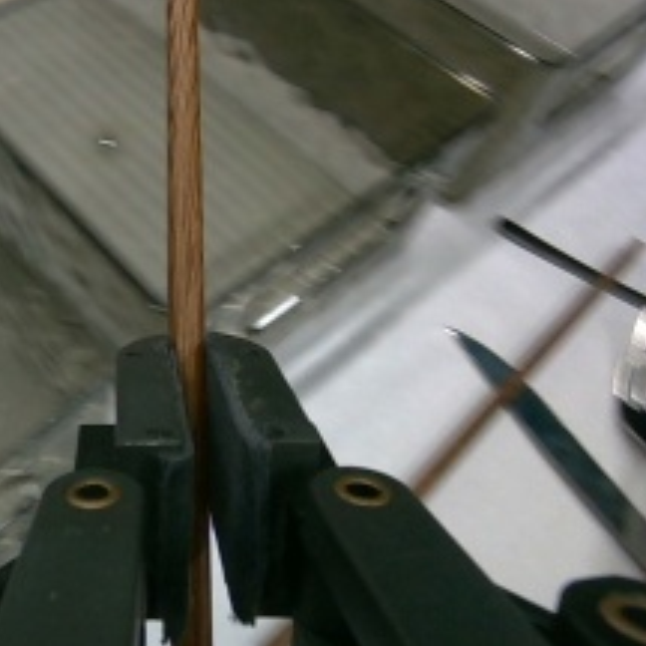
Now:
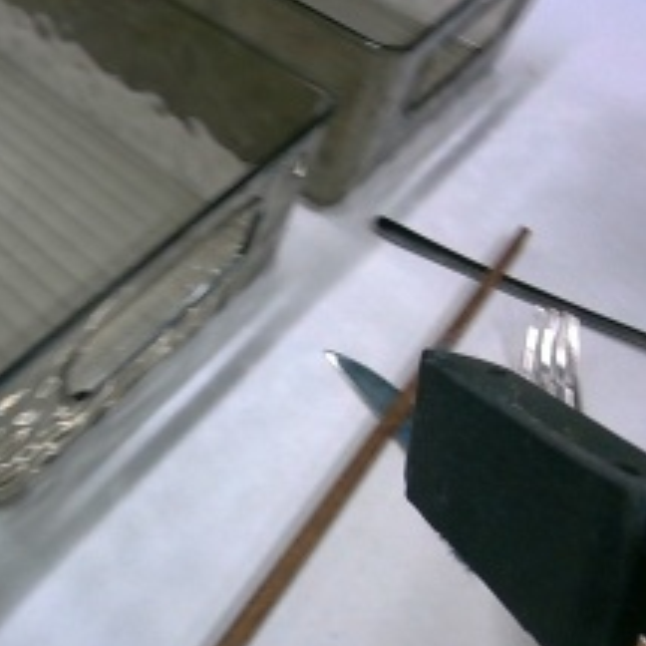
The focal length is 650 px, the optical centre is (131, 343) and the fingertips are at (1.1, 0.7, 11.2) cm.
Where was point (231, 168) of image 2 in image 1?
[377, 161]
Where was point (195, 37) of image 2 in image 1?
[365, 38]
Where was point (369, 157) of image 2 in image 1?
[498, 163]
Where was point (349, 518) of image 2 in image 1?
[466, 471]
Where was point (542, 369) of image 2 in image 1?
out of view
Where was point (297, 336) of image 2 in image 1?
[423, 313]
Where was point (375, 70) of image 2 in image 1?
[526, 82]
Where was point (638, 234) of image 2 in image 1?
out of view
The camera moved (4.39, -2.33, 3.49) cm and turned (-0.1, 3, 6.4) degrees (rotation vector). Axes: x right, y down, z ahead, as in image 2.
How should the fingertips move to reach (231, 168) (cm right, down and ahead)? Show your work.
In image 1: (377, 161)
Lens distortion: small
Corrected for the turn = (377, 161) rotated by (0.1, -3, -6.4) degrees = (318, 139)
Parallax in x = 318 - 231 = 87 px
Pixels from centre = 318 - 131 = 187 px
Depth = (focal length * move right - pixels from centre * move ahead) / parallax = (650 * 4.39 - 187 * 3.49) / 87 = (2853.5 - 652.63) / 87 = 2200.87 / 87 = 25.3 cm
Right of the camera = (x - centre x) * depth / focal length = (231 - 131) * 25.3 / 650 = 3.9 cm
Down from the camera = (y - centre y) * depth / focal length = (168 - 343) * 25.3 / 650 = -6.8 cm
From the fingertips = (right, down, depth) - fingertips = (3.9, -6.8, 25.3) - (1.1, 0.7, 11.2) = (2.8, -7.5, 14.1) cm
Would closing now pinch that exact spot? no
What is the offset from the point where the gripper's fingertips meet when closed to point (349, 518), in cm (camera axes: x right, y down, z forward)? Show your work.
In image 1: (466, 471)
Lens distortion: small
Corrected for the turn = (466, 471) rotated by (0.1, -3, -6.4) degrees = (436, 431)
Parallax in x = 436 - 349 = 87 px
Pixels from centre = 436 - 131 = 305 px
Depth = (focal length * move right - pixels from centre * move ahead) / parallax = (650 * 4.39 - 305 * 3.49) / 87 = (2853.5 - 1064.45) / 87 = 1789.05 / 87 = 20.6 cm
Right of the camera = (x - centre x) * depth / focal length = (349 - 131) * 20.6 / 650 = 6.9 cm
Down from the camera = (y - centre y) * depth / focal length = (518 - 343) * 20.6 / 650 = 5.5 cm
From the fingertips = (right, down, depth) - fingertips = (6.9, 5.5, 20.6) - (1.1, 0.7, 11.2) = (5.8, 4.8, 9.4) cm
Would closing now pinch that exact spot? no
